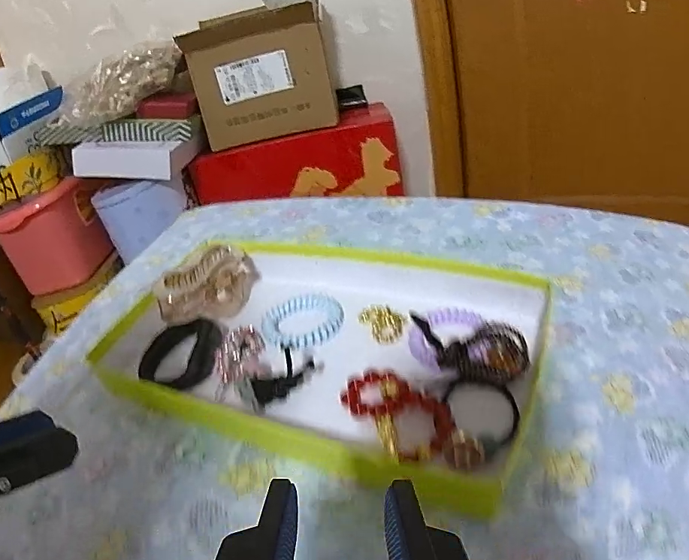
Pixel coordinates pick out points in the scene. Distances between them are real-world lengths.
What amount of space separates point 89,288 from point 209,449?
755 mm

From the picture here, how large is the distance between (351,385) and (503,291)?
4.52 inches

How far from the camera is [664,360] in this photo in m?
0.236

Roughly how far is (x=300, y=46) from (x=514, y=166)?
1.766ft

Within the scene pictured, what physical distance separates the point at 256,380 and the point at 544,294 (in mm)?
180

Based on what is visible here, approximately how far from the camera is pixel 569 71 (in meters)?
0.856

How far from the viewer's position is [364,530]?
0.610 ft

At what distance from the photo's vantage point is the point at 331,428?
0.779ft

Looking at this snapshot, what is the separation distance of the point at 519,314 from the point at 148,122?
2.390 ft

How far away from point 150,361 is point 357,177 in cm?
65.8

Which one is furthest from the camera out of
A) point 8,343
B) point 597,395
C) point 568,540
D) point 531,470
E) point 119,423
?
point 8,343

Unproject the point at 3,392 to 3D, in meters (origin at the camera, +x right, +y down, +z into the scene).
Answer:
(-0.722, 0.196, 0.759)

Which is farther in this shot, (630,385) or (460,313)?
(460,313)

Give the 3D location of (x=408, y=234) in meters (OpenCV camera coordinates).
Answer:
(0.055, -0.041, 0.400)

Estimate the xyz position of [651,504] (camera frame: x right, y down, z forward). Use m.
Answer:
(0.149, 0.098, 0.164)

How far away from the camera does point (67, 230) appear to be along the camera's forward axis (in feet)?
2.612

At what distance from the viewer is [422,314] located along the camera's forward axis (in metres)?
0.304

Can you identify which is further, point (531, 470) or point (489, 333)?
point (489, 333)

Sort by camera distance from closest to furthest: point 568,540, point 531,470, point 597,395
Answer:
point 568,540
point 531,470
point 597,395

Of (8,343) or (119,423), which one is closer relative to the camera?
(119,423)

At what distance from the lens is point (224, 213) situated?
20.29 inches

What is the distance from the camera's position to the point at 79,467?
0.242 meters

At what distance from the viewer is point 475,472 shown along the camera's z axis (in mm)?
199
